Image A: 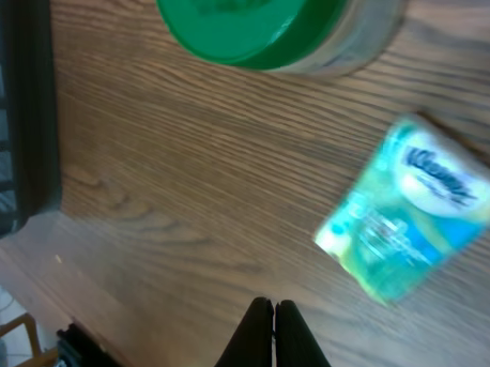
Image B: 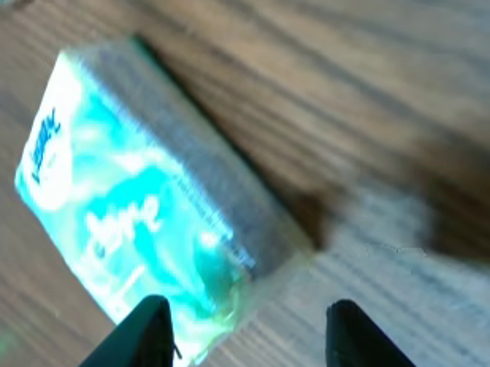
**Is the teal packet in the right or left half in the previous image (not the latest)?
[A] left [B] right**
B

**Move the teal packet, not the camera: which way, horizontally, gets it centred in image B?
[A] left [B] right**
B

